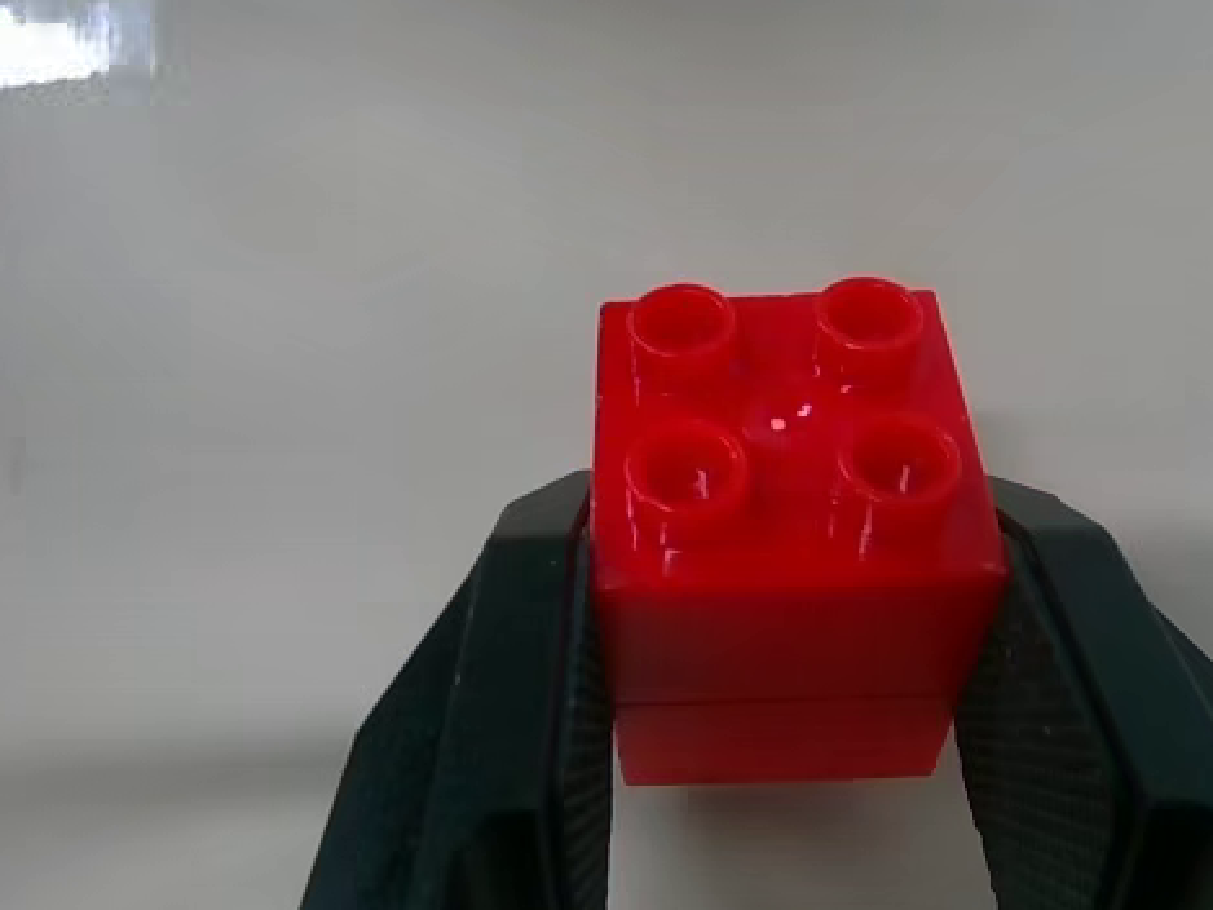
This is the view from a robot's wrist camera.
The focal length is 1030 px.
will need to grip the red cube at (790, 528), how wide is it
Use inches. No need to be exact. 1
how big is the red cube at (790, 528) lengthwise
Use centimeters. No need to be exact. 4
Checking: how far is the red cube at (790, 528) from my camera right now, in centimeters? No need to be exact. 7
